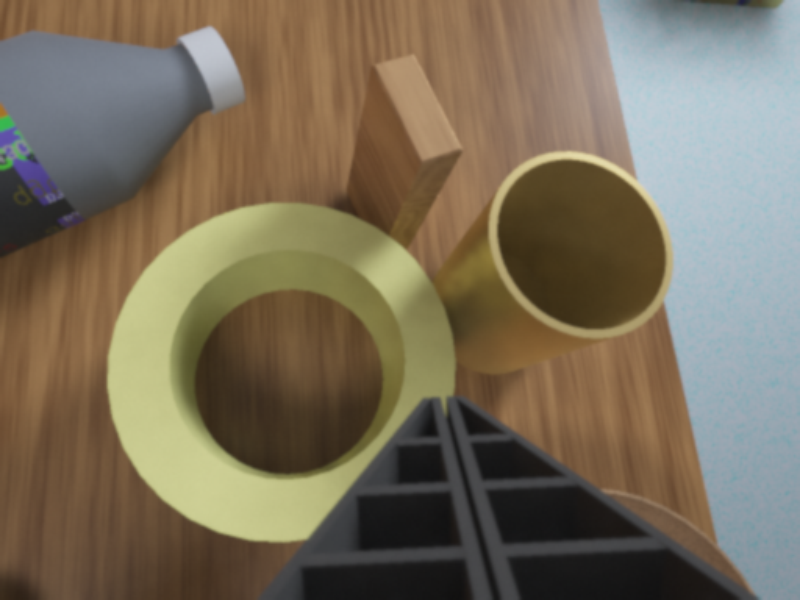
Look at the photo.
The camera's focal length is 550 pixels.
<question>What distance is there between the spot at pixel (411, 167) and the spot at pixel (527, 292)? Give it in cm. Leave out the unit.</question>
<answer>10</answer>
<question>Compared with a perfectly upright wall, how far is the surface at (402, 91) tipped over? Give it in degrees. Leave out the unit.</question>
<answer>90</answer>
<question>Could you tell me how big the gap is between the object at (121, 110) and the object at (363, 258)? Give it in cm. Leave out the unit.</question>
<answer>3</answer>
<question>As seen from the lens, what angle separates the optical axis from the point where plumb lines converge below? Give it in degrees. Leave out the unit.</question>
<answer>19</answer>
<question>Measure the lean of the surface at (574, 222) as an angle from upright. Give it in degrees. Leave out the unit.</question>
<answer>1</answer>
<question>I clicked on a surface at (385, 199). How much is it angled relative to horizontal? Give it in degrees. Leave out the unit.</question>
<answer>90</answer>
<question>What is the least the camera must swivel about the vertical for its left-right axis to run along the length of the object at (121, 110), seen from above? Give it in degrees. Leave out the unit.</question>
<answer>33</answer>
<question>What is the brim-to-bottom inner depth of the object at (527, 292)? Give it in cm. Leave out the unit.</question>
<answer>8</answer>
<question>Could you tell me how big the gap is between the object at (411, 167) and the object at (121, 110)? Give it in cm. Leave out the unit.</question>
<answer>5</answer>
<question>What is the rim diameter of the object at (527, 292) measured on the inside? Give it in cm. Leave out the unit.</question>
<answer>6</answer>
